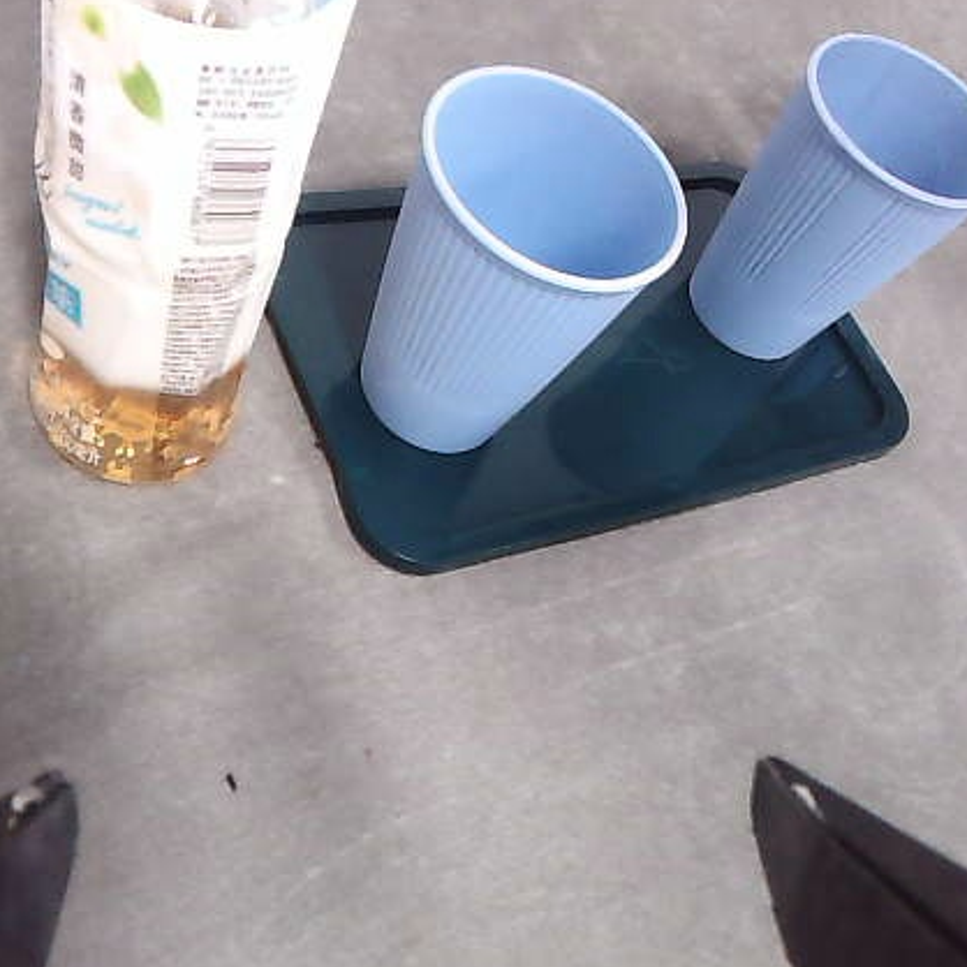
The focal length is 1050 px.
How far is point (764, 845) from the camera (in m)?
0.119
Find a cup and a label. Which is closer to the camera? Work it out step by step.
Cup: at (547, 211), depth ≈ 35.4 cm
Label: at (176, 130), depth ≈ 22.4 cm
Comparison: 22.4 < 35.4
Answer: label
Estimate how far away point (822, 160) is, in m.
0.374
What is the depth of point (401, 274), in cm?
32.9
